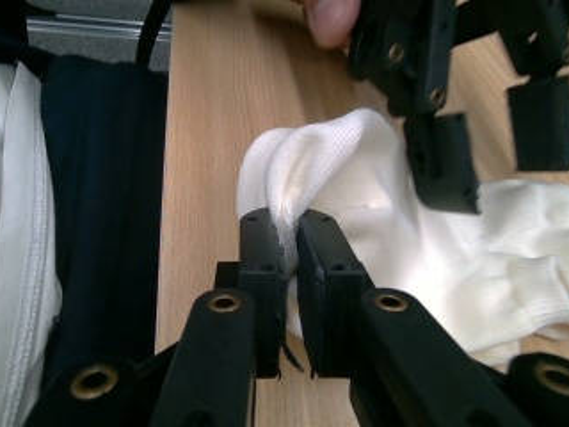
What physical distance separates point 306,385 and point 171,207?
0.086 m

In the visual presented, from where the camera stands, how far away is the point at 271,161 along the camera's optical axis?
4.64 inches

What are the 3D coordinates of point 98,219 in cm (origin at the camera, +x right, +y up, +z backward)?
(-8.9, -0.3, -17.8)

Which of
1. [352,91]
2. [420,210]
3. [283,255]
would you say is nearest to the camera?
[283,255]

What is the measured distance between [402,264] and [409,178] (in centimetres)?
3.3

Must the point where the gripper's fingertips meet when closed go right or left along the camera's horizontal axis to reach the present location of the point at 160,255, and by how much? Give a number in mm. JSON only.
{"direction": "left", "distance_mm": 48}

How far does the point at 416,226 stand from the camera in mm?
154

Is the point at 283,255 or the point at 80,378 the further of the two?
the point at 283,255

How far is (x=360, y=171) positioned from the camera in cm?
13.7

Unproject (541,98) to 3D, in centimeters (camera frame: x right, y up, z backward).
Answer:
(10.8, 4.8, -17.1)

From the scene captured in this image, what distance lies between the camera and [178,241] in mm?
152

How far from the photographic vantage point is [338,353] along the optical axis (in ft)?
0.258

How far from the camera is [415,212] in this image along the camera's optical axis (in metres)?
0.156

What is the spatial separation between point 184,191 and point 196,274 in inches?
1.54

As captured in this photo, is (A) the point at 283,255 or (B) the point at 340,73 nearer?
(A) the point at 283,255

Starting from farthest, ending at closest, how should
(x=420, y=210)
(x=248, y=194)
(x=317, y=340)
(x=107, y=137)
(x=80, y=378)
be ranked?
(x=107, y=137), (x=420, y=210), (x=248, y=194), (x=317, y=340), (x=80, y=378)

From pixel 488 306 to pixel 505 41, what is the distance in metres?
0.111

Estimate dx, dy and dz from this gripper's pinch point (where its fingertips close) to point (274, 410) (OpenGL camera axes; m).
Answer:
(-0.003, -0.057, -0.015)

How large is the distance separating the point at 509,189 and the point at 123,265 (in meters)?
0.181

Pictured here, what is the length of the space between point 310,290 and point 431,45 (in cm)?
9.5

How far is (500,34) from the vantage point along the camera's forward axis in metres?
0.170

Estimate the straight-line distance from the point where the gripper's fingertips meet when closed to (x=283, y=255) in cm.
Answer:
1.1

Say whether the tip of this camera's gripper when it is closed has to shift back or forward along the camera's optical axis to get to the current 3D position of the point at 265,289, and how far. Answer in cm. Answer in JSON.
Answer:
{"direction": "back", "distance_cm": 3.6}

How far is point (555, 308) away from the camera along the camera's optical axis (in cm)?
14.1

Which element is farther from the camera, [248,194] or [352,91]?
[352,91]

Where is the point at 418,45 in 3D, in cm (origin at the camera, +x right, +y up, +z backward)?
(4.5, 5.7, -13.5)

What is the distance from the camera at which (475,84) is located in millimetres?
252
